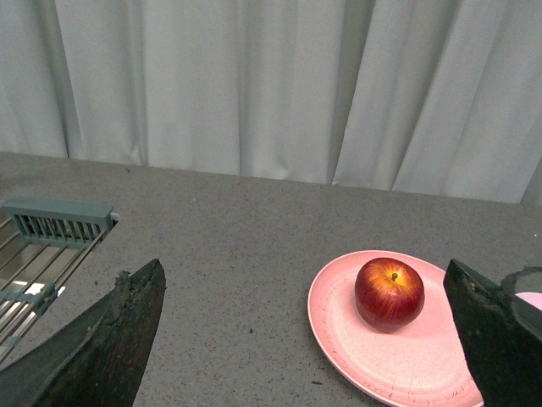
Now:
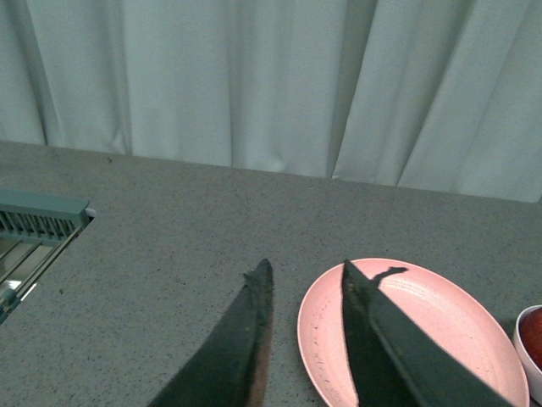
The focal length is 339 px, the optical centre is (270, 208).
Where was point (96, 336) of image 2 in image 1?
hidden
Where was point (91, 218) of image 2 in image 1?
[115, 222]
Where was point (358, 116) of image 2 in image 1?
[355, 127]
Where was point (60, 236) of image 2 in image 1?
[85, 239]
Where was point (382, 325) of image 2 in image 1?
on the gripper
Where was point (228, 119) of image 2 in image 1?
[237, 131]
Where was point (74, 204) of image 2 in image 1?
[99, 209]
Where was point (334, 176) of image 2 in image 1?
[333, 182]
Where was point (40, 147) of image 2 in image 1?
[63, 159]
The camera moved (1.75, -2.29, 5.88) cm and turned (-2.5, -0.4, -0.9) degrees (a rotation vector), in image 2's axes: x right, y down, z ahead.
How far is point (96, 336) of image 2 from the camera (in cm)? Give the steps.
Same point in image 1: hidden, so can't triangulate
Estimated depth ≈ 36.8 cm
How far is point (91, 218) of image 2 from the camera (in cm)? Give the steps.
Same point in image 1: (115, 222)
Lens distortion: small
Corrected for the turn = (115, 222) rotated by (2.5, 0.4, 0.9) degrees = (118, 205)
Parallax in x = 118 - 91 = 27 px
Pixels from centre = 118 - 270 = -152 px
Depth = (focal length * move right - pixels from centre * move ahead) / parallax = (339 * 1.75 - (-152) * 5.88) / 27 = (593.25 - (-893.76)) / 27 = 1487.01 / 27 = 55.1 cm
